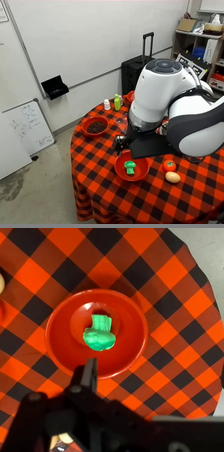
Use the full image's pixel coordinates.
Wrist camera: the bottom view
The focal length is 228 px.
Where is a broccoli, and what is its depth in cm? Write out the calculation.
Position in the image: (99, 335)
Endpoints: (99, 314), (99, 351)
Size in pixels = 351 - 314 = 37 px
Physical size: about 6.1 cm
Distance from the camera = focal length * physical size / size in pixels = 228 * 6.1 / 37 = 37.6 cm
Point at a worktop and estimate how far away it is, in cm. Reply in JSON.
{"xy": [186, 302], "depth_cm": 41.2}
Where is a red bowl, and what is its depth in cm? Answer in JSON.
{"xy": [129, 337], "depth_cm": 40.2}
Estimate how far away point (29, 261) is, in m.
0.345
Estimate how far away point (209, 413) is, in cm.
55.5
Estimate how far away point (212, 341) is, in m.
0.459
